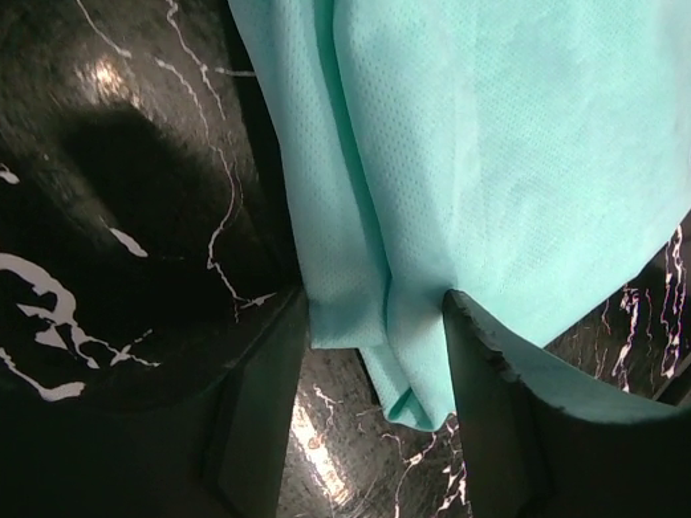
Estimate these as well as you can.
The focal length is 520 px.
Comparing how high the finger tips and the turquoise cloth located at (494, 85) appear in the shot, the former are lower.
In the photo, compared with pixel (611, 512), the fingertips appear higher.
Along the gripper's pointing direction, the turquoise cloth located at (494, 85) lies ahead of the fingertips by 7.2 centimeters.
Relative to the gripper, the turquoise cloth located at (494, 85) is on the right.
